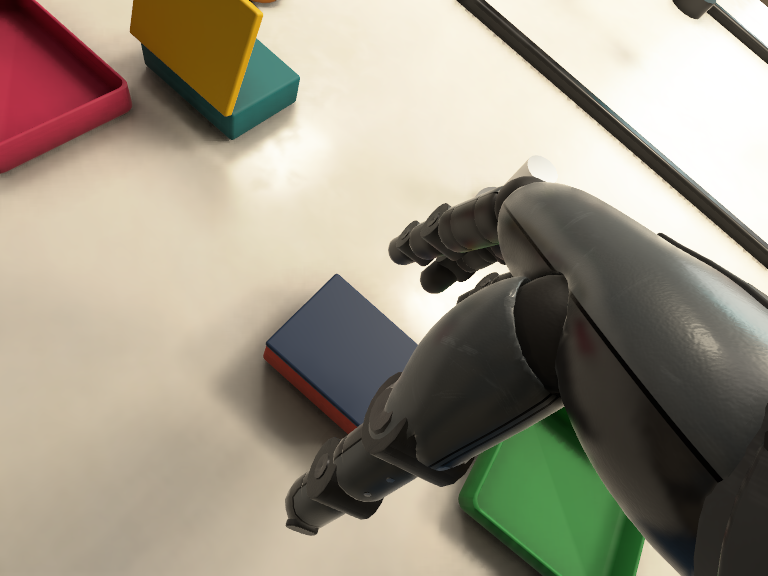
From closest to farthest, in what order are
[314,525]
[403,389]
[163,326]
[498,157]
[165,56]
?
[403,389], [314,525], [163,326], [165,56], [498,157]

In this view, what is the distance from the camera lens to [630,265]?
0.07 m

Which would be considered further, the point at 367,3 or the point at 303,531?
the point at 367,3

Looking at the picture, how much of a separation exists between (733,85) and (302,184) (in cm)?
79.4

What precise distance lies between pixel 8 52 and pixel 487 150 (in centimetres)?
41.7

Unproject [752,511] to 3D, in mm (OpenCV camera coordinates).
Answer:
(39, 23, 45)

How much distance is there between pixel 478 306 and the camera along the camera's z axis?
91 mm

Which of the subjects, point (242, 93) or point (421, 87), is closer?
point (242, 93)

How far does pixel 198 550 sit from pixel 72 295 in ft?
0.57

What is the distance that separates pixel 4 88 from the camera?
0.31 meters

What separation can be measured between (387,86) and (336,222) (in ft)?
0.60

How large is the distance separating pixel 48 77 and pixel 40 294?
17.7 centimetres

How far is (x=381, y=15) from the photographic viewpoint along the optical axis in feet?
1.60

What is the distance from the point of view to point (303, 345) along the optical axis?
0.27 metres

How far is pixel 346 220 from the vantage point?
36.3cm

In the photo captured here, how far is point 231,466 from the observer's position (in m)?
0.27

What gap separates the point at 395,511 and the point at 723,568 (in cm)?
26.8

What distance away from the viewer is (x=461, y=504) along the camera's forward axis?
0.29m

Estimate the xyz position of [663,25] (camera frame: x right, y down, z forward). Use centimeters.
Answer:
(47.6, -44.7, 72.5)

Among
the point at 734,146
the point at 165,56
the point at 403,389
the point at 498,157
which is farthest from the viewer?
the point at 734,146

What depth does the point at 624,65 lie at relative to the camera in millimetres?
627

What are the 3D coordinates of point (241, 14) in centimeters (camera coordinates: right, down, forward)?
(-9.3, -17.9, 27.8)
